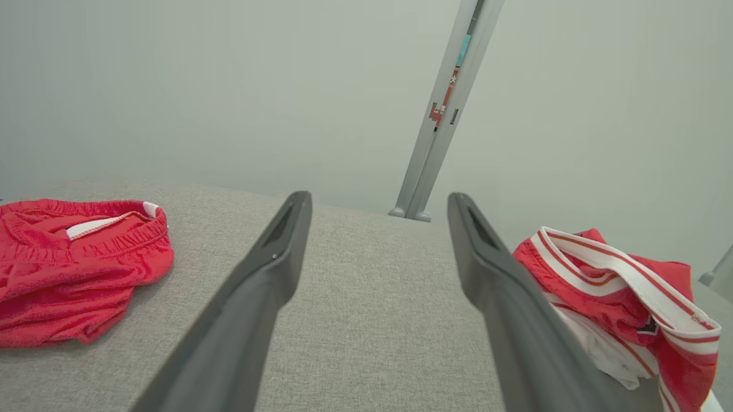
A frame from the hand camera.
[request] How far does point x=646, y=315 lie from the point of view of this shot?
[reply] approx. 27.4 centimetres
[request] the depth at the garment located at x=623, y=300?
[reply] approx. 27.5 centimetres
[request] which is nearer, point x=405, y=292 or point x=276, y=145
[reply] point x=405, y=292
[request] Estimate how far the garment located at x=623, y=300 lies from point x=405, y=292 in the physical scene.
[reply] approx. 18.2 centimetres
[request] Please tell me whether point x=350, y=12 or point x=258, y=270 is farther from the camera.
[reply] point x=350, y=12
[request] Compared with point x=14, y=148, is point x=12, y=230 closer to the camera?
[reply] yep
